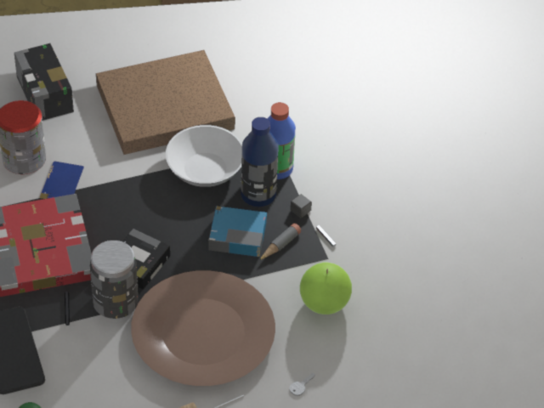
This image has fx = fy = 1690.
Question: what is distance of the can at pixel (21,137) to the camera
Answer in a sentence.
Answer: The photo places the can at pixel (21,137) at a depth of 2.78 metres.

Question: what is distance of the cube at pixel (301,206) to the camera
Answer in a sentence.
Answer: The photo places the cube at pixel (301,206) at a depth of 2.79 metres.

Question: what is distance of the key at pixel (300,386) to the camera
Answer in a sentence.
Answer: The photo places the key at pixel (300,386) at a depth of 2.58 metres.

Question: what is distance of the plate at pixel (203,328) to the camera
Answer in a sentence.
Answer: The photo places the plate at pixel (203,328) at a depth of 2.64 metres.

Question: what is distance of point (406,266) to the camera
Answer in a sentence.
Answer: The photo places point (406,266) at a depth of 2.74 metres.

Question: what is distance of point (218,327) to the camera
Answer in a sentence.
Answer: The photo places point (218,327) at a depth of 2.64 metres.

